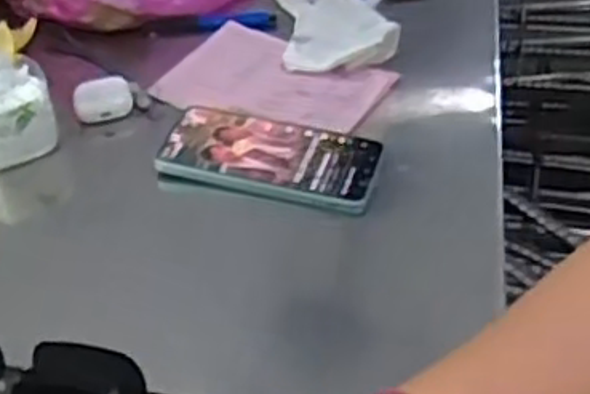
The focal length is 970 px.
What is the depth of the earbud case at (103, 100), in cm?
80.1
